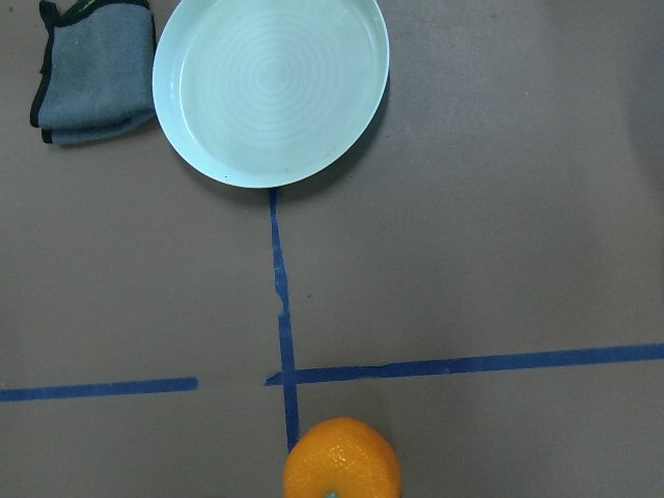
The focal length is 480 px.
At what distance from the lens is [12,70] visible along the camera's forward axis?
17.12 inches

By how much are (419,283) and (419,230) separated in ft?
0.124

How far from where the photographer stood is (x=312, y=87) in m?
0.369

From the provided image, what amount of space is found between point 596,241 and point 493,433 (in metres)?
0.145

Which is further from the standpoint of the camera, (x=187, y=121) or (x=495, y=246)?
(x=187, y=121)

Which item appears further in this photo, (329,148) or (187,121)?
(187,121)

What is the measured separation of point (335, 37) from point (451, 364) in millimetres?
258

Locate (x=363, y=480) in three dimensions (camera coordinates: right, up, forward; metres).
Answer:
(0.018, -0.137, 0.282)

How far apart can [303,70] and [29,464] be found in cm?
38.7

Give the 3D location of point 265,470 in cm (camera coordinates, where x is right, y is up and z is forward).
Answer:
(-5.0, -16.2, 34.8)

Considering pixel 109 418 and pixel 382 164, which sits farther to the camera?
pixel 109 418

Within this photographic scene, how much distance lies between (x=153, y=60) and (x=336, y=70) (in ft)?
0.500

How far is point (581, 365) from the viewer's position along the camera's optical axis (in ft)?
1.025

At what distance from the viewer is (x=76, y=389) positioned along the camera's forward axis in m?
0.387

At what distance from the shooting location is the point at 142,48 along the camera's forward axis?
387 millimetres

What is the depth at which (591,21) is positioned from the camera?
0.333 m

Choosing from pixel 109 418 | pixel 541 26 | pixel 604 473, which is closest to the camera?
pixel 604 473

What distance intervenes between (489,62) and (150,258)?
29.8cm

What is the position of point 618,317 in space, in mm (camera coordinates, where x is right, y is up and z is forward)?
(185, -46, 311)

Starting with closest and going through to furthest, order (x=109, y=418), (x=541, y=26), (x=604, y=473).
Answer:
(x=604, y=473), (x=541, y=26), (x=109, y=418)

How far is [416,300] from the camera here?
33.9 cm

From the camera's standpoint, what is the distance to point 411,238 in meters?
0.344

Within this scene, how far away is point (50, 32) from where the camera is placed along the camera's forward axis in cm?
41.6
